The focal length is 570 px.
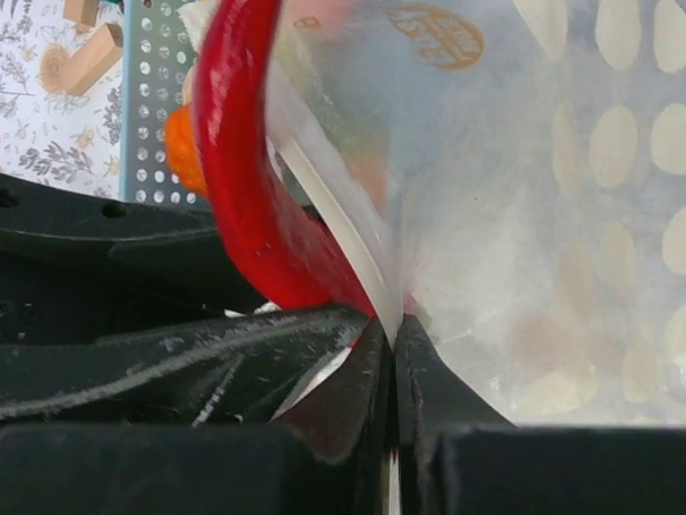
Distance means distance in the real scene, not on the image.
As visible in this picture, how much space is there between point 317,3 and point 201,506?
0.917ft

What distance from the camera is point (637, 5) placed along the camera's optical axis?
0.307m

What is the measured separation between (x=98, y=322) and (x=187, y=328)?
0.165ft

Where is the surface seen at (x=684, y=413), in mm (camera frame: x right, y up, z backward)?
(186, -85, -293)

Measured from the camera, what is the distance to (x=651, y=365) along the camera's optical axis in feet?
0.991

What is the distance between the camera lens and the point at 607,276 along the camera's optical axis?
12.12 inches

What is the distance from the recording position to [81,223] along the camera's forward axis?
0.193 m

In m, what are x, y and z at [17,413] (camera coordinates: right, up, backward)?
(-0.083, -0.040, -0.154)

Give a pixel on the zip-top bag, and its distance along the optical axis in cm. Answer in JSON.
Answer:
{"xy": [652, 198], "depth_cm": 30.2}

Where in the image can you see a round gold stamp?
(437, 34)

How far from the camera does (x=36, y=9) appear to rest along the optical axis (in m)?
0.574

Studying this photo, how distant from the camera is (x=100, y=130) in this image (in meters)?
0.540

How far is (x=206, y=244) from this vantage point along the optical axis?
190mm

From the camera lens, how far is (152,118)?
41.3 centimetres

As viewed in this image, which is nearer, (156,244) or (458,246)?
(156,244)

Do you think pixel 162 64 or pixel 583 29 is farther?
pixel 162 64

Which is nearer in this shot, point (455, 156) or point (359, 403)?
point (359, 403)

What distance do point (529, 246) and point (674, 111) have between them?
11.0 centimetres
